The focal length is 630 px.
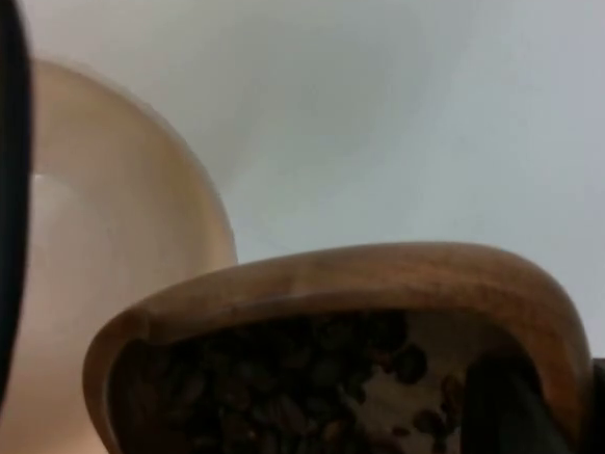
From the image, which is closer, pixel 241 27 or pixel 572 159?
pixel 241 27

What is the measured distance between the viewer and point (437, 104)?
36.2cm

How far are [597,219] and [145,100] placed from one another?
0.910 ft

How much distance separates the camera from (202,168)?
0.328 metres

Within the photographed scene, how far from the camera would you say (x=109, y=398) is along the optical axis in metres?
0.128

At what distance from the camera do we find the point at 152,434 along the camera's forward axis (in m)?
0.131

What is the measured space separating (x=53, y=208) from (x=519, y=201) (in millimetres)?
259

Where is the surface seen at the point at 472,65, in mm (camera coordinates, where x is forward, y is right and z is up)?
(366, 97, 92)

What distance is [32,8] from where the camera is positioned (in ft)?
0.986

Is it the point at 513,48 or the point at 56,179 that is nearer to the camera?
the point at 56,179

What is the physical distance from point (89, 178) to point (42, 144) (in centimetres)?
2.6

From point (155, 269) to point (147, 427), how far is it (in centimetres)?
19.4

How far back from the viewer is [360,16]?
0.347 m

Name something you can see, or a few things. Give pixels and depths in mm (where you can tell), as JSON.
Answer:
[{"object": "cup", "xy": [385, 270]}, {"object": "bowl", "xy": [104, 240], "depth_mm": 315}]

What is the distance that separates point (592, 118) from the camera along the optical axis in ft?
1.276

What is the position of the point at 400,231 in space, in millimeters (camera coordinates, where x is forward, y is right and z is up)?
(361, 56, -2)

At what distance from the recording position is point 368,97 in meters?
0.351

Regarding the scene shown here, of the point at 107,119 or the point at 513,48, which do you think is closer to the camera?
the point at 107,119
